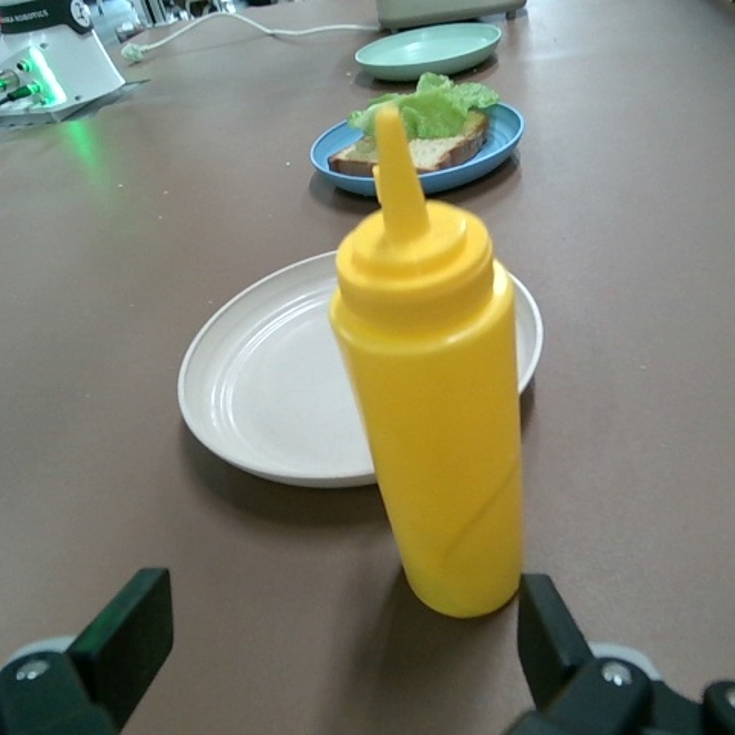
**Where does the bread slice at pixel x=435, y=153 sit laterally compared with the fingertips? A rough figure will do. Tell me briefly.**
Probably 5 centimeters right.

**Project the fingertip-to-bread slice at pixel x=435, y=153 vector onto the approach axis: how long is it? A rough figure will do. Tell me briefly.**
37 centimeters from the fingertips.

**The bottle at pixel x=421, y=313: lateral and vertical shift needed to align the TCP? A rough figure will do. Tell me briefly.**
You'd go 2 centimeters right and 8 centimeters up.

